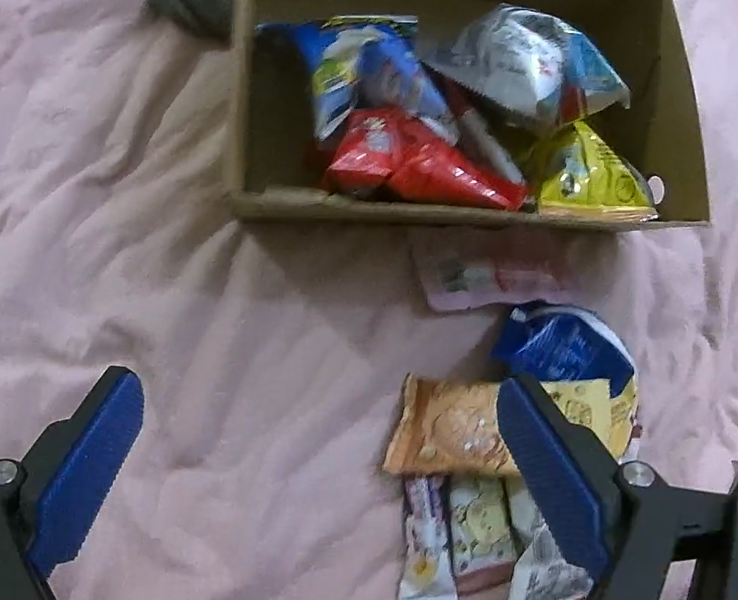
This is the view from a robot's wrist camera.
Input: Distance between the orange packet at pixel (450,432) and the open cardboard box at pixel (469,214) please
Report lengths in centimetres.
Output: 10.3 centimetres
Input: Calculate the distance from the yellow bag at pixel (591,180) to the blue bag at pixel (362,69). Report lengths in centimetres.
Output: 14.5 centimetres
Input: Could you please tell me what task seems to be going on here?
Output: The gripper seems to be moving packets between the pink cloth and the cardboard box.
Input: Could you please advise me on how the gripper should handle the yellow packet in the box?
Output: Grip it gently by an edge or corner and lift it slowly, so that its contents aren't crushed and the wrapper doesn't tear.
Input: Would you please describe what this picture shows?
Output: Two blue-padded gripper fingers reach over a rumpled pink cloth, where an open cardboard box holds colourful packets and more wrapped packets lie in front of it.
